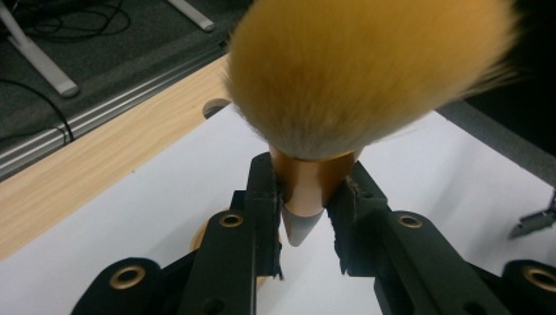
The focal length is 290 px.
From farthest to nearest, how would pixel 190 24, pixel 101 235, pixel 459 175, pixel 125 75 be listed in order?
1. pixel 190 24
2. pixel 125 75
3. pixel 459 175
4. pixel 101 235

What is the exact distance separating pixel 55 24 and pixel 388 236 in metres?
1.834

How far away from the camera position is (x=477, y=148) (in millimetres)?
440

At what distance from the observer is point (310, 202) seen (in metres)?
0.092

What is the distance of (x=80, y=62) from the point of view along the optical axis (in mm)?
1270

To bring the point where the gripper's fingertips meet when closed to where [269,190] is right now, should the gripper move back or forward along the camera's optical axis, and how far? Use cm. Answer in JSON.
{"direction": "back", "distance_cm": 3.1}

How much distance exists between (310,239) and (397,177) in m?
0.157

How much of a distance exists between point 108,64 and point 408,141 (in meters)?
1.359

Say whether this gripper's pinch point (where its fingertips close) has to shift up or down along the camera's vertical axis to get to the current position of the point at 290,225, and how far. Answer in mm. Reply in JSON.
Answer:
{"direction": "down", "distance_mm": 21}

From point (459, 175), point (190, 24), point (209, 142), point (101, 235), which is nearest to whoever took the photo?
point (101, 235)

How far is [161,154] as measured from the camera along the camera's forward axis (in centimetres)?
35.1

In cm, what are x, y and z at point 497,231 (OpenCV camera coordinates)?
(28.7, 9.7, 36.9)

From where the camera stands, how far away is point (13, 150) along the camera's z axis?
3.155ft

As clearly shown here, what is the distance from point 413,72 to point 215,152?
328mm

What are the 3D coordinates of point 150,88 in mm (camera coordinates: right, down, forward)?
(-571, -308, 1264)

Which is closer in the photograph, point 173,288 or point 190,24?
point 173,288

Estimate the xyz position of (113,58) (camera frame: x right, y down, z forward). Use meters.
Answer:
(-0.768, -0.463, 1.317)

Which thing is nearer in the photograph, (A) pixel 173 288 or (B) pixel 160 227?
(A) pixel 173 288

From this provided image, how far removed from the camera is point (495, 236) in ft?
1.194

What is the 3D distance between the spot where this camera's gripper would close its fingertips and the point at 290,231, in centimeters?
3.2

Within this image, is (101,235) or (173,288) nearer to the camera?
(173,288)

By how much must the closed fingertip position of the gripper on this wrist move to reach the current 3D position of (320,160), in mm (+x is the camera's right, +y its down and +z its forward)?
(1, -7, -42)

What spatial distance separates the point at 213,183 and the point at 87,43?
1417 millimetres

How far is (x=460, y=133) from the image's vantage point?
45.3 cm

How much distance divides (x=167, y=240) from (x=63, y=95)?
3.767ft

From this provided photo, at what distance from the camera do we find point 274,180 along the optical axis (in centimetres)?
8.9

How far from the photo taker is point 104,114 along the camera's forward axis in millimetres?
1157
